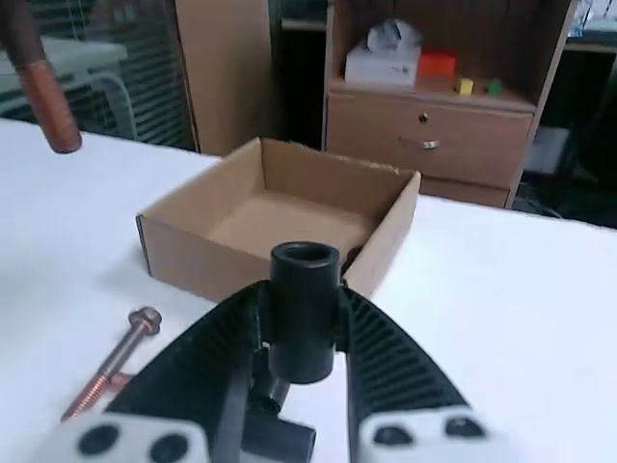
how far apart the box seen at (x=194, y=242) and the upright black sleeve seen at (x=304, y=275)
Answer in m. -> About 0.173 m, straight-line.
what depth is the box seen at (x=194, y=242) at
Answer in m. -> 0.273 m from the camera.
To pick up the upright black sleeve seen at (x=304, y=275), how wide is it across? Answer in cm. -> Just about 1.9 cm.
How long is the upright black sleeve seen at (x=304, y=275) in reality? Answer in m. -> around 0.042 m
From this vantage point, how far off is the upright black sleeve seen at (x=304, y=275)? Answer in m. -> Close to 0.117 m.
